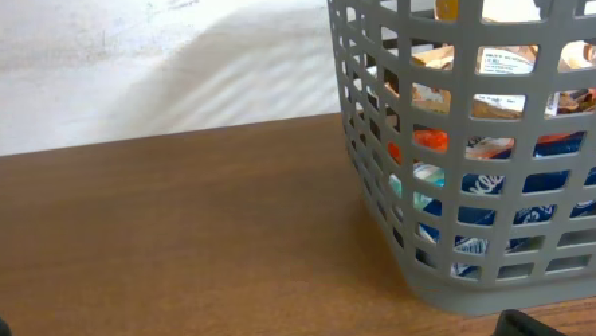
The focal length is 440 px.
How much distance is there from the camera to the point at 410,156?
0.251 metres

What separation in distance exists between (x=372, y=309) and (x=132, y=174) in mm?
338

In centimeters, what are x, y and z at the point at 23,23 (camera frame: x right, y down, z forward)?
(-33.5, -17.6, 51.5)

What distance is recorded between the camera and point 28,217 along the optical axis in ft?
1.476

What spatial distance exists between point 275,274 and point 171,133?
1.085 feet

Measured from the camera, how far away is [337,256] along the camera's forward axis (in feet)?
1.212

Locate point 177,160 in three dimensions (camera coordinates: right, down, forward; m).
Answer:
(-0.150, -0.009, 0.537)

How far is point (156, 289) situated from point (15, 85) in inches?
15.06

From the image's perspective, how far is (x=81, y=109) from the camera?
57.4cm

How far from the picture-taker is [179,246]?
0.392 metres

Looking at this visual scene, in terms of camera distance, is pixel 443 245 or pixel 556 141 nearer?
pixel 556 141

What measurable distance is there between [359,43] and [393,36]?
41 millimetres

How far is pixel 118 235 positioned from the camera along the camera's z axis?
41.2 cm

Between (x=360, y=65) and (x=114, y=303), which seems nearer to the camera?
(x=360, y=65)

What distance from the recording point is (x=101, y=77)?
0.559 m

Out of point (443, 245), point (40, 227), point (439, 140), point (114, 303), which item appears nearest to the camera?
point (439, 140)

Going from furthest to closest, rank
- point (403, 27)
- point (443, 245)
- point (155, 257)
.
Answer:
point (155, 257) → point (443, 245) → point (403, 27)

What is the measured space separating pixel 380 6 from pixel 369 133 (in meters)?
0.102

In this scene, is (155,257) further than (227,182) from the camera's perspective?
No

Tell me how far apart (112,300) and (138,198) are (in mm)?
151

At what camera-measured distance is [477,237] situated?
0.253m

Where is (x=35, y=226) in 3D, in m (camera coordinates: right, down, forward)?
(-0.274, 0.061, 0.434)

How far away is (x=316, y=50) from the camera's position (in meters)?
0.586
